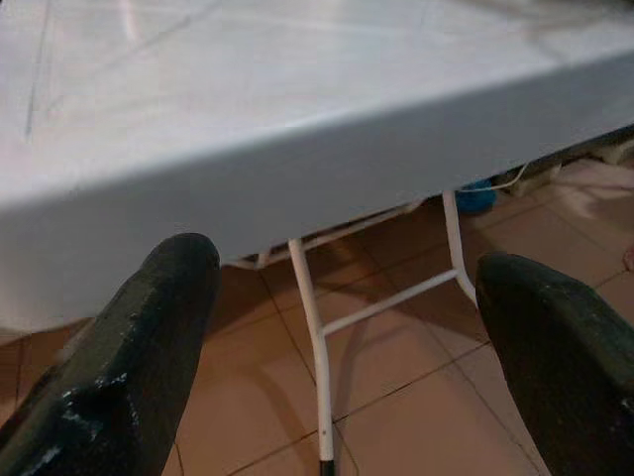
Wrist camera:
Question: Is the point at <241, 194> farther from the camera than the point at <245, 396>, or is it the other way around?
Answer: point at <245, 396>

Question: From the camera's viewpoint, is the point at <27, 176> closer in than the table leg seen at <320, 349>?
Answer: Yes.

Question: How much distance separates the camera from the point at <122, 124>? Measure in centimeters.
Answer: 11.0

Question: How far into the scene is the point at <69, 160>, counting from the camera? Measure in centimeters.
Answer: 9.6

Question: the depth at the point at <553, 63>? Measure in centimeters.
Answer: 14.2

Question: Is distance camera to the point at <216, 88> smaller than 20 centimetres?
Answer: Yes.

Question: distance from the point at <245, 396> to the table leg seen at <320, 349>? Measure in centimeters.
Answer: 21.5

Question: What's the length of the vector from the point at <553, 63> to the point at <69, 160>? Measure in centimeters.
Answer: 15.7

